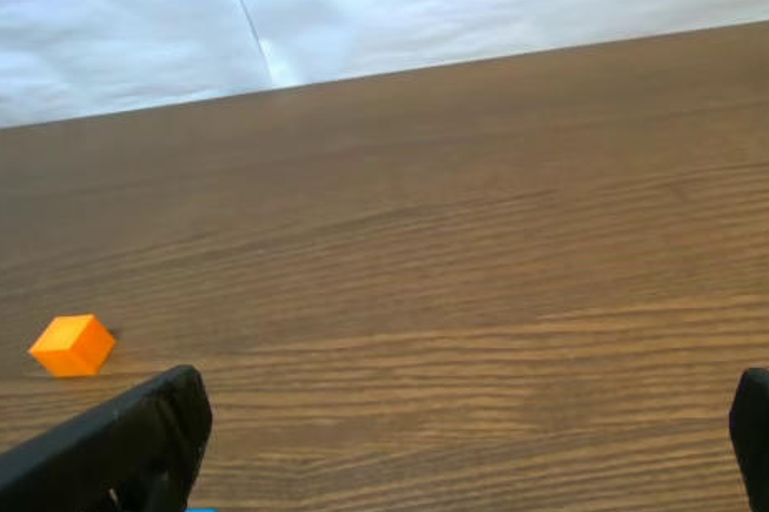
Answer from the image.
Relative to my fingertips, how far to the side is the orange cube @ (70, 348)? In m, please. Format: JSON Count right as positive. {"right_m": -0.236}
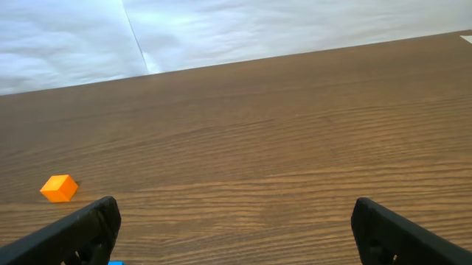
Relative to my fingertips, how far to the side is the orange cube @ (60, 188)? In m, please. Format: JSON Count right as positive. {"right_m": -0.235}
